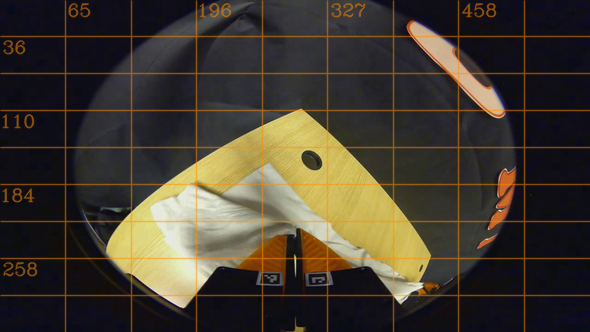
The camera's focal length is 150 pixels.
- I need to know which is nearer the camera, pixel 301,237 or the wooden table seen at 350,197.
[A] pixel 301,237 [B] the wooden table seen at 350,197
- A
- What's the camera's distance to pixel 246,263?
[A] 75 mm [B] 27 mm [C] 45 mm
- A
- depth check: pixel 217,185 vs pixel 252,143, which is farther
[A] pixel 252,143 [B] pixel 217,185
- A
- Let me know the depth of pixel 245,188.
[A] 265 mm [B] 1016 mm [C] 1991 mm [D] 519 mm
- A
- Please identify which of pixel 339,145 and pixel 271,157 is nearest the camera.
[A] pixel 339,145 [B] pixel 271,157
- B
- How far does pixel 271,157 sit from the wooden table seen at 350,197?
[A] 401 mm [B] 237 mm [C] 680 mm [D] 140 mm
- B
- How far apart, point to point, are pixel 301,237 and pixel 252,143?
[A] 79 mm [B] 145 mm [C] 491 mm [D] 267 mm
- D
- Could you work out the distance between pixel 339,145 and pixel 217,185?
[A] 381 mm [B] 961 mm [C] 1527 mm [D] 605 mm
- A
